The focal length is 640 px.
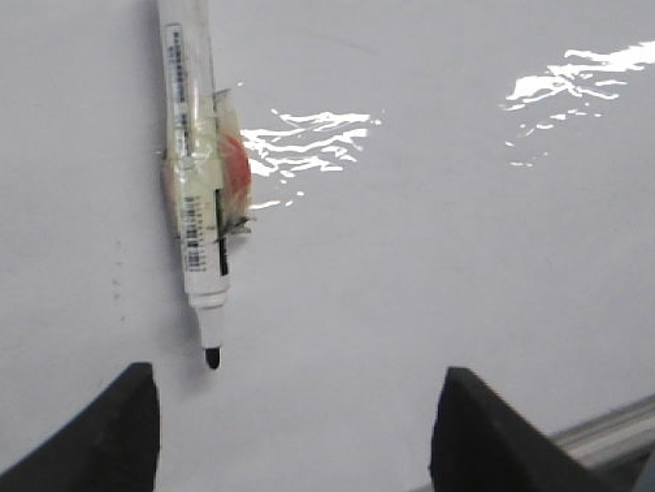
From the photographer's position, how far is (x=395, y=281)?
247 mm

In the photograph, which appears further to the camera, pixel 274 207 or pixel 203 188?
pixel 274 207

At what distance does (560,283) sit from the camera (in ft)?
0.876

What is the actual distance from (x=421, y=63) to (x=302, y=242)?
0.268 ft

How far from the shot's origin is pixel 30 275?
20.8 centimetres

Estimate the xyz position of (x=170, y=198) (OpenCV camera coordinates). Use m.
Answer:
(-0.051, -0.016, 0.208)

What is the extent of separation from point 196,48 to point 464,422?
5.71 inches

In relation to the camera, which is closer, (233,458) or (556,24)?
(233,458)

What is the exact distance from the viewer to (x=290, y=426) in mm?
239

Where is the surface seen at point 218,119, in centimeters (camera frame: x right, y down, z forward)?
(-3.6, -4.2, 20.8)

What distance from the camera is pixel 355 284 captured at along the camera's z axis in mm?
242

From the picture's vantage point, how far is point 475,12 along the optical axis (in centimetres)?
24.7

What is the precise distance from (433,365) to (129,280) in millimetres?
120

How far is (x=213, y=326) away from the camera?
20.8cm

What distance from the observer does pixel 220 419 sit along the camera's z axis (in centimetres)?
23.1

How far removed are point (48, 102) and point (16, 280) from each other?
5.9 cm

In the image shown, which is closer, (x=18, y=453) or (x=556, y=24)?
(x=18, y=453)

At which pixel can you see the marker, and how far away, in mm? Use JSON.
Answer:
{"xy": [192, 164], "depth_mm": 199}
